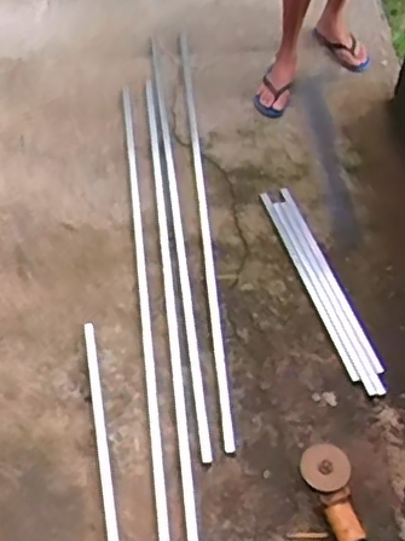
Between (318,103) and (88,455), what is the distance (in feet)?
4.078

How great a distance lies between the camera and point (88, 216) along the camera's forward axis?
1.884 m

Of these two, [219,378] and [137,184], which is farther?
[137,184]

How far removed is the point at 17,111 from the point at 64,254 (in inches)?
21.73

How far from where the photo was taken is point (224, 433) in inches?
60.99

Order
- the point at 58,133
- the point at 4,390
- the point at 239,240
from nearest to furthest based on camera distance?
the point at 4,390 < the point at 239,240 < the point at 58,133

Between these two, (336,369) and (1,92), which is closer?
(336,369)

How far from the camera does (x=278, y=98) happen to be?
2.109 meters

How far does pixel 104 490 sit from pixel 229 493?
0.827 feet

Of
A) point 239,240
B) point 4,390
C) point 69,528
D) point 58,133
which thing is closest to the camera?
point 69,528

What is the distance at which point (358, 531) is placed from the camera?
1.360 m

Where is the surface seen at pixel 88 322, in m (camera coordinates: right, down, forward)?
(-0.264, 0.121, 1.687)

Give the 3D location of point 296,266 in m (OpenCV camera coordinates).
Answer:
(0.245, -0.010, 1.842)

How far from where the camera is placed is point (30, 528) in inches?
58.23

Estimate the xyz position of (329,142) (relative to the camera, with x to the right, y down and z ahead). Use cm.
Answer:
(37.6, -37.9, 209.3)

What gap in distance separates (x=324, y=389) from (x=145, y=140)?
887 millimetres

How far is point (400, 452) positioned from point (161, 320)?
0.621 m

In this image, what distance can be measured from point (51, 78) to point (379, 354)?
1.304 meters

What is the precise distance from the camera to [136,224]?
188.3 cm

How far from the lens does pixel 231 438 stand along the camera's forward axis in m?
1.541

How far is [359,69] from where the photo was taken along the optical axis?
2224 millimetres

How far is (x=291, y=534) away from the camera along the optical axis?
1.417 meters

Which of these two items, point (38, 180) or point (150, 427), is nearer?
point (150, 427)
